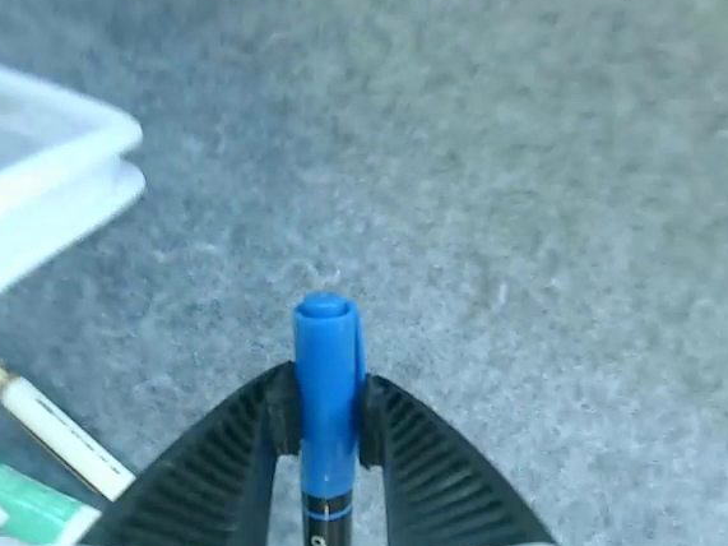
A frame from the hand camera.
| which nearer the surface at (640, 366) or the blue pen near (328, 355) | the blue pen near (328, 355) |
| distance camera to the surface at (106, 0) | 20.5 centimeters |
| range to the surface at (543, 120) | 21.5 centimeters |
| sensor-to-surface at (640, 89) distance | 21.7 centimeters |
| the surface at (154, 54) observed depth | 20.6 centimeters |
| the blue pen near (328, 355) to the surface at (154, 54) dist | 14.4 centimeters |
